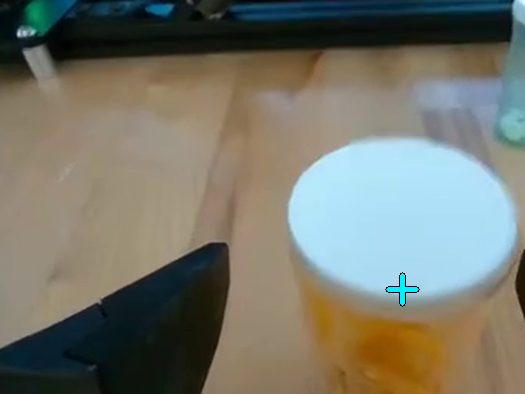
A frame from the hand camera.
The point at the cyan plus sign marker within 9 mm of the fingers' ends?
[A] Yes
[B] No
B
